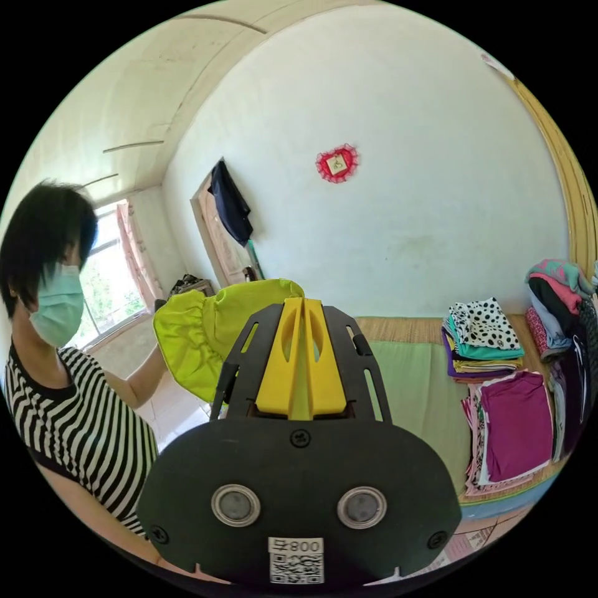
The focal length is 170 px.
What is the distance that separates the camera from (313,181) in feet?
3.33

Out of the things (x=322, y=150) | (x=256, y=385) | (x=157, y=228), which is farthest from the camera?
(x=157, y=228)

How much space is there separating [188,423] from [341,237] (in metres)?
2.33

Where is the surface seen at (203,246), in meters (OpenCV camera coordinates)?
(-1.420, -0.820, 2.212)

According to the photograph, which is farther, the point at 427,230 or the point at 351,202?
the point at 351,202

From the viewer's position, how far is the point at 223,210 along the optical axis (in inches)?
54.08

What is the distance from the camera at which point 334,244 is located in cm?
116.4

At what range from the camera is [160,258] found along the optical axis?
2518 mm

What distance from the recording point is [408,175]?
692 mm

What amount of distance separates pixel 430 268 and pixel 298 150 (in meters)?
1.17

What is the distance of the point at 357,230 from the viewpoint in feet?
3.38

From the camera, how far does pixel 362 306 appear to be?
126.3 centimetres

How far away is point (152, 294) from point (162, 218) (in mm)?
1453

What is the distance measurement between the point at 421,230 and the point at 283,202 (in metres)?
1.00

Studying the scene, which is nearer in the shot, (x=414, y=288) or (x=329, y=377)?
(x=329, y=377)

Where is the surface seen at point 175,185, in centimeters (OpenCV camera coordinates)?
(-206.2, -192.0, 200.5)

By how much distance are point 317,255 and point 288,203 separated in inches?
18.32

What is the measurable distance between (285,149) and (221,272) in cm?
187.5

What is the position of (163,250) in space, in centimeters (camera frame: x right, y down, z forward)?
(-256.3, -97.1, 255.0)

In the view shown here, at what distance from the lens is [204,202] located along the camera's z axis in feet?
6.15

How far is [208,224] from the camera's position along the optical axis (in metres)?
2.05

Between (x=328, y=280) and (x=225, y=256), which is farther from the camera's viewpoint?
(x=225, y=256)

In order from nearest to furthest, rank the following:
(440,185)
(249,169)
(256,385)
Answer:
(256,385)
(440,185)
(249,169)
